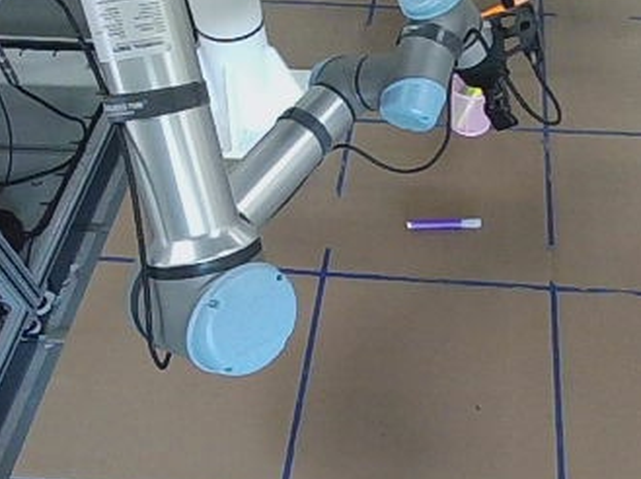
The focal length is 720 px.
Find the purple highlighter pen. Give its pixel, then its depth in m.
(456, 224), 1.316 m
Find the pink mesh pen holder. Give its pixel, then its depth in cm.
(466, 121), 143.5 cm
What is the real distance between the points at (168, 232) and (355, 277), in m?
0.597
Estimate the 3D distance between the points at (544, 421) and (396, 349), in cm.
26.1
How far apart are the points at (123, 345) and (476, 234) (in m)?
0.632
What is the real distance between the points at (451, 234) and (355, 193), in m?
0.204
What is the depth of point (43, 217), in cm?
229.0
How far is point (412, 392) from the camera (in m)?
1.124
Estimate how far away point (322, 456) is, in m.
1.062
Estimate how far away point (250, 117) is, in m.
1.423
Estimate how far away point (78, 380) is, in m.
1.133
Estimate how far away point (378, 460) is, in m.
1.060
